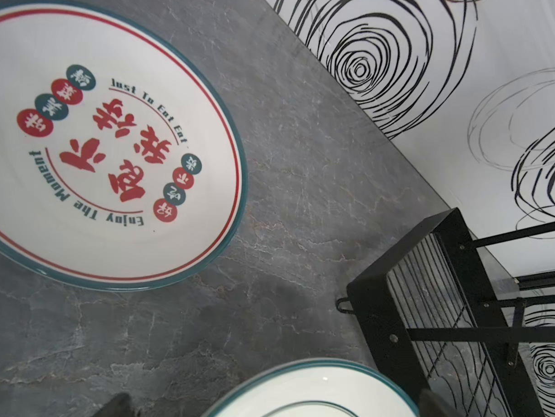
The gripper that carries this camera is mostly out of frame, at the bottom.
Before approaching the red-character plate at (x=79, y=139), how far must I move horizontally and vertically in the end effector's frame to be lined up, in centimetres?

Left 14.1 centimetres and up 4.4 centimetres.

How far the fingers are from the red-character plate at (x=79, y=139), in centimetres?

21.5 centimetres.

